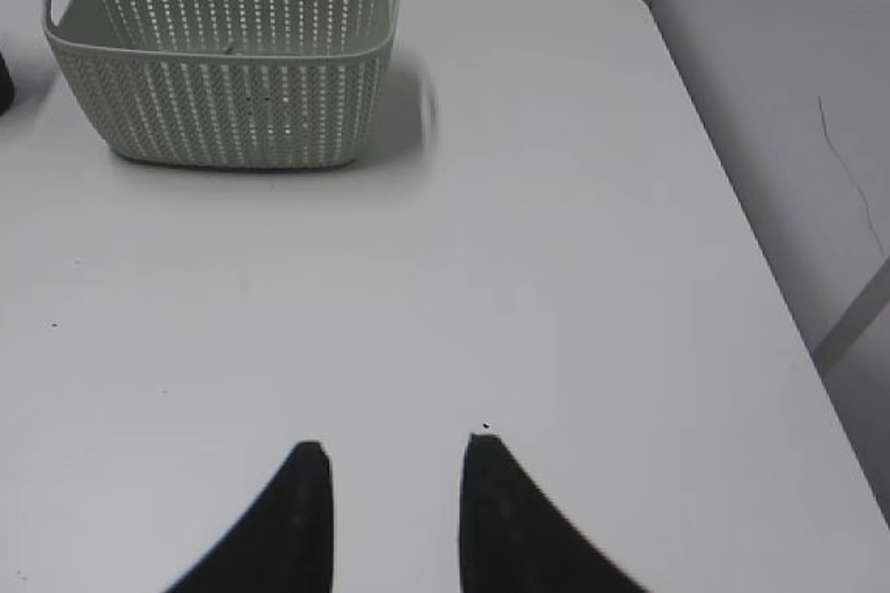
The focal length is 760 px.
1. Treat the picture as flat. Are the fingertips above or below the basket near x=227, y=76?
below
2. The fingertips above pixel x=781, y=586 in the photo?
yes
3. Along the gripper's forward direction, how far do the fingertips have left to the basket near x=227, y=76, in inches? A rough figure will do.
approximately 14 in
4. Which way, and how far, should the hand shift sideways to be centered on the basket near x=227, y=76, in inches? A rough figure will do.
left 4 in
